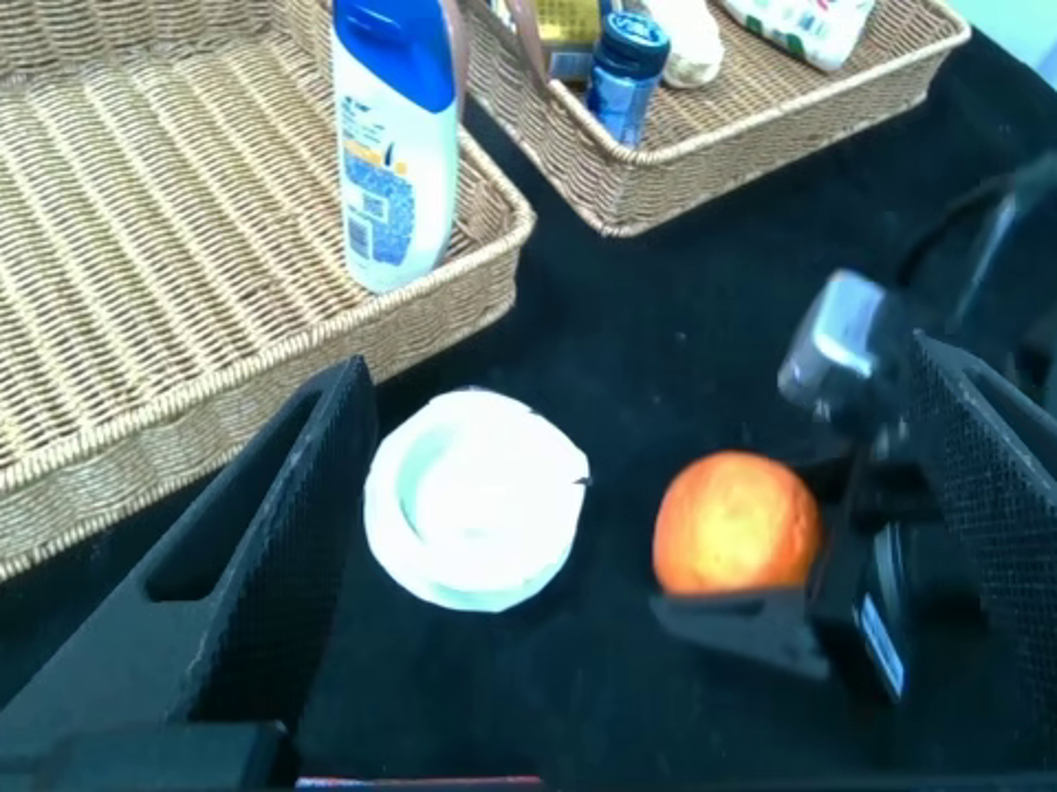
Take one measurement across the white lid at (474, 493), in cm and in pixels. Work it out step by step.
True size ≈ 10.4 cm
Edges: (438, 605), (507, 397)
Size in pixels = sqrt((507 - 438)^2 + (605 - 397)^2) = 219 px
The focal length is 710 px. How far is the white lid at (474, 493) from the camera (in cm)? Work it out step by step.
Depth = focal length * true size / size in pixels = 710 * 10.4 / 219 = 33.7 cm
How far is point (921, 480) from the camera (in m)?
0.23
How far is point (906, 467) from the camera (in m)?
0.23
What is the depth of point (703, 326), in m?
0.45
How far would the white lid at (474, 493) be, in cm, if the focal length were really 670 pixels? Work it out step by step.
Depth = focal length * true size / size in pixels = 670 * 10.4 / 219 = 31.8 cm
